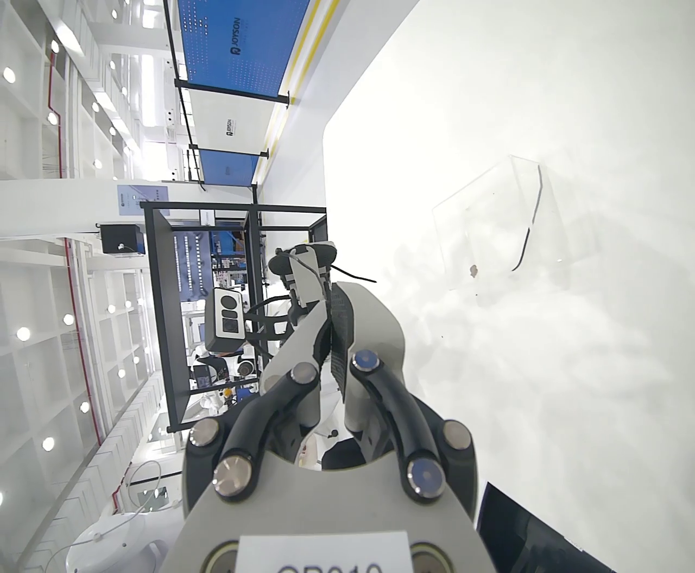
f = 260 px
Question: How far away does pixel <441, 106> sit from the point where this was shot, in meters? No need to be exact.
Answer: approximately 0.3 m

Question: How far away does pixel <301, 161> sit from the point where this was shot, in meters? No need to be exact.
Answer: approximately 2.6 m

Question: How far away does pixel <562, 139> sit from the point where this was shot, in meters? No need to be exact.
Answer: approximately 0.2 m

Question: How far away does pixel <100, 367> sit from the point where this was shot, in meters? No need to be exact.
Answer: approximately 3.7 m

